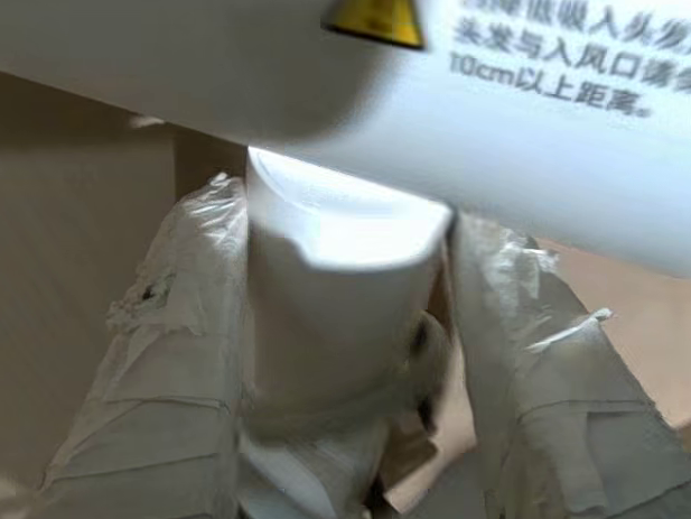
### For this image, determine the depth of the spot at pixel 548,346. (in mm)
The range from the camera to the spot at pixel 548,346 is 97 millimeters.

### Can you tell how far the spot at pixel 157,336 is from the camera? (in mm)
In this image, the depth of the spot at pixel 157,336 is roughly 92 millimeters.

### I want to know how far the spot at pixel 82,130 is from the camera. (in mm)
In camera coordinates, the spot at pixel 82,130 has a depth of 162 millimeters.

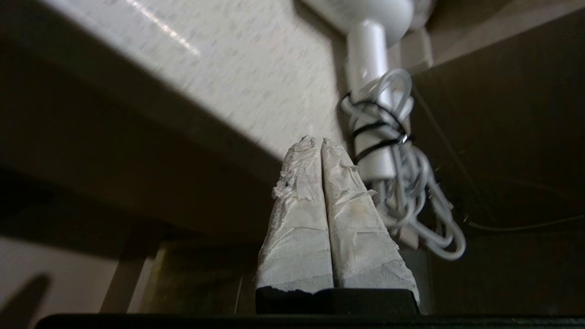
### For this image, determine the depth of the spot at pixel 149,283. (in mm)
The range from the camera to the spot at pixel 149,283 is 663 millimeters.

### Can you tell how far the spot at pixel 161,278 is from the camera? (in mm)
In this image, the depth of the spot at pixel 161,278 is roughly 670 millimeters.

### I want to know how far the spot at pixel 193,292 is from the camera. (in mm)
In camera coordinates, the spot at pixel 193,292 has a depth of 613 millimeters.

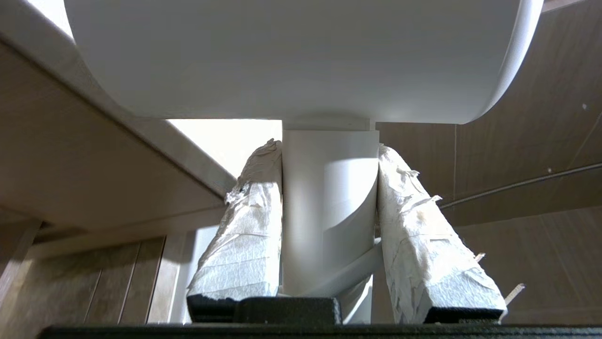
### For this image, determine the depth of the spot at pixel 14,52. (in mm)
The range from the camera to the spot at pixel 14,52 is 243 millimeters.

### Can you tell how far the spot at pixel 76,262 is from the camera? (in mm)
In this image, the depth of the spot at pixel 76,262 is roughly 615 millimeters.

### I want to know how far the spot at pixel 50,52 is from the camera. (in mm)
In camera coordinates, the spot at pixel 50,52 has a depth of 256 millimeters.

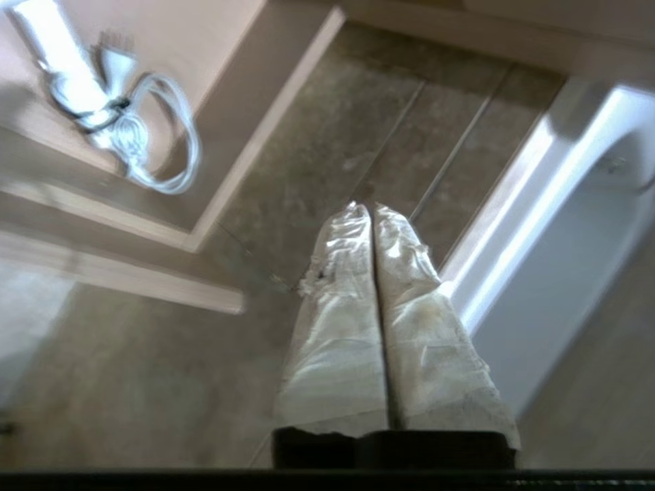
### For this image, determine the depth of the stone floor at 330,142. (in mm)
The range from the camera to the stone floor at 330,142 is 568 millimeters.

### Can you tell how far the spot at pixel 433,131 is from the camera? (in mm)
In this image, the depth of the spot at pixel 433,131 is roughly 500 millimeters.

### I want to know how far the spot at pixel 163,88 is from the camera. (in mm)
In camera coordinates, the spot at pixel 163,88 has a depth of 516 millimeters.

